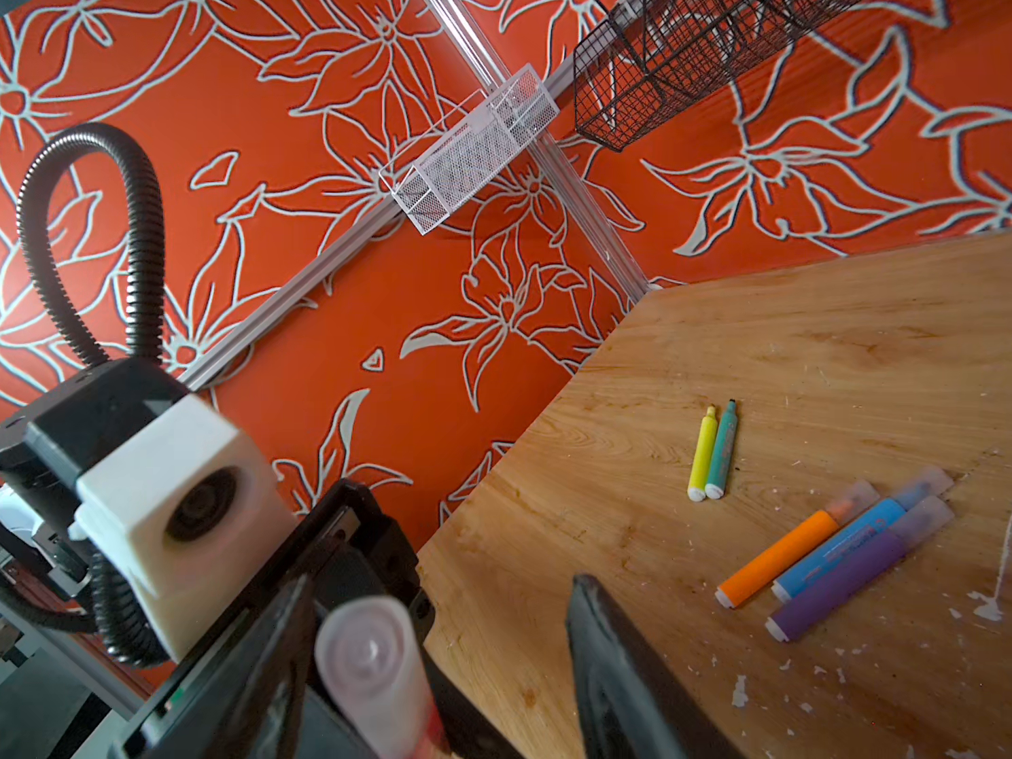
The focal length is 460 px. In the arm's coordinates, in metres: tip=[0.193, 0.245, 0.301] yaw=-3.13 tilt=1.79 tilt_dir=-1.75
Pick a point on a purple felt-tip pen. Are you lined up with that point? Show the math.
Purple felt-tip pen: pixel (930, 514)
Where the gripper would land, going straight down: below the picture
Gap right in the picture: about 0.190 m
Gap up in the picture: about 0.183 m
Picture right, in the arm's axes = (cos(yaw), sin(yaw)) = (cos(-3.13), sin(-3.13)) = (-1.000, -0.012)
Picture up, in the arm's axes = (-sin(yaw), cos(yaw)) = (0.012, -1.000)
Move = gap right * picture right + gap up * picture up = 0.190 * (-1.000, -0.012) + 0.183 * (0.012, -1.000) = (-0.188, -0.185) m
New position = tip + move = (0.193, 0.245) + (-0.188, -0.185) = (0.005, 0.060) m
Distance to move = sqrt((-0.188)^2 + (-0.185)^2) = 0.264 m
Lined up (within 0.02 m)? 0.264 >= 0.02, so no
